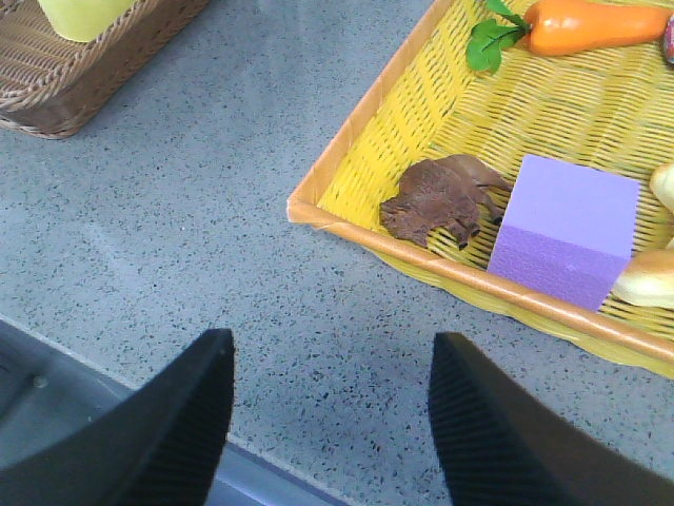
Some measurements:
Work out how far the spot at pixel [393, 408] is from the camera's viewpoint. approximately 0.288 m
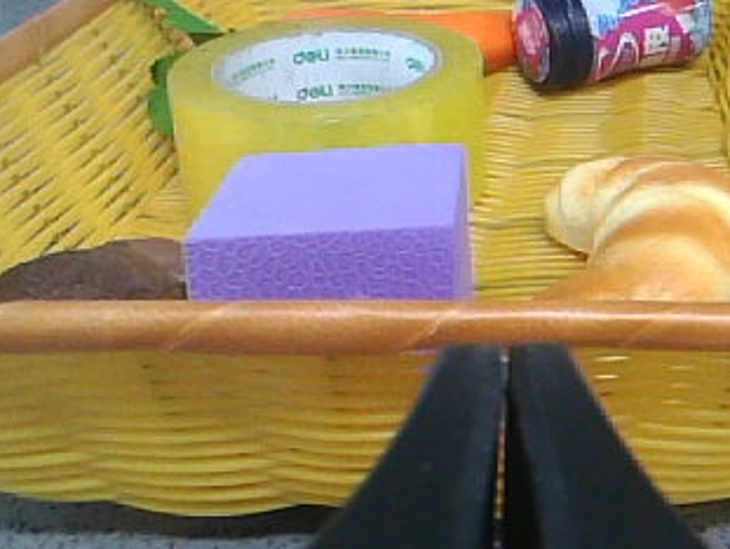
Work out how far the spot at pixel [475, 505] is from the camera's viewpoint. approximately 0.084 m
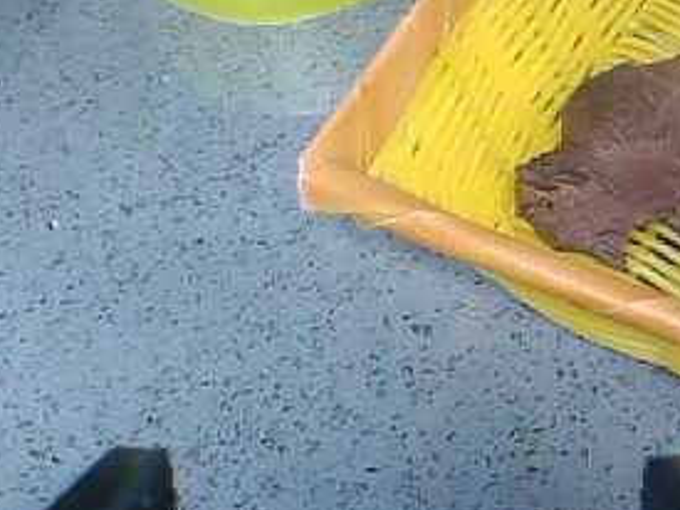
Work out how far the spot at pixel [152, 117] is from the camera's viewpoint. approximately 0.394 m
